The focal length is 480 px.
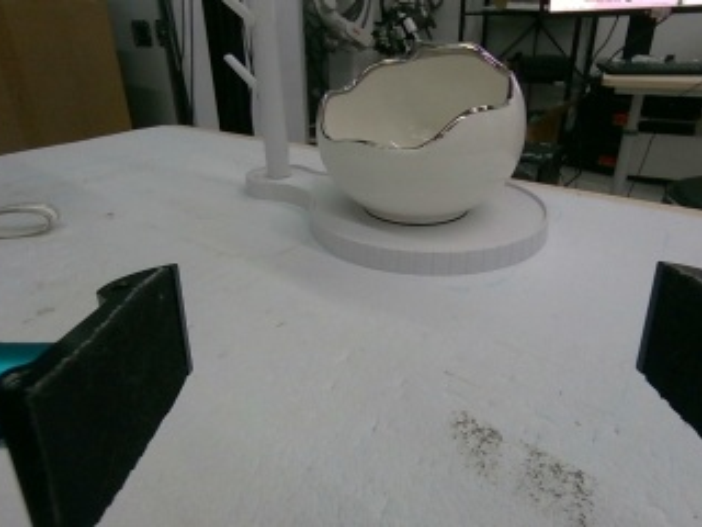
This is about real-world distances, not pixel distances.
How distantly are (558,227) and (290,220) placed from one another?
193 mm

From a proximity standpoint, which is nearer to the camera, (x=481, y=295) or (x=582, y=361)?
(x=582, y=361)

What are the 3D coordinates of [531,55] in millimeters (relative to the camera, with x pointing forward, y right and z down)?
(2787, 1074, -1229)

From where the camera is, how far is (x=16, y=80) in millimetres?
1148

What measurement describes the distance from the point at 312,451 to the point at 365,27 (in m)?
2.486

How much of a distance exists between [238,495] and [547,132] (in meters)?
2.537

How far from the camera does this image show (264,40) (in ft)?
1.195

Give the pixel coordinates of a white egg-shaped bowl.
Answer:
(420, 132)

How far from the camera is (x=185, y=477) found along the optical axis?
0.155 metres

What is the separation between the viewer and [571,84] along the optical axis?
2.501 meters

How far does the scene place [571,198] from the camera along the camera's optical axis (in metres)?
0.389

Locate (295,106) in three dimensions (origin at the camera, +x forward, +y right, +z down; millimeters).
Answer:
(2010, -234, -661)

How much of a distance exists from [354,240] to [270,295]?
0.206 feet

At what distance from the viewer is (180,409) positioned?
18.3 centimetres

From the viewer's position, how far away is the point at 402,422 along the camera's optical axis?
6.86 inches

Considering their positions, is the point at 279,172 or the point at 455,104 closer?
the point at 455,104

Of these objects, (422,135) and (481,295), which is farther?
(422,135)

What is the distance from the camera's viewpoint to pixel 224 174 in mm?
470
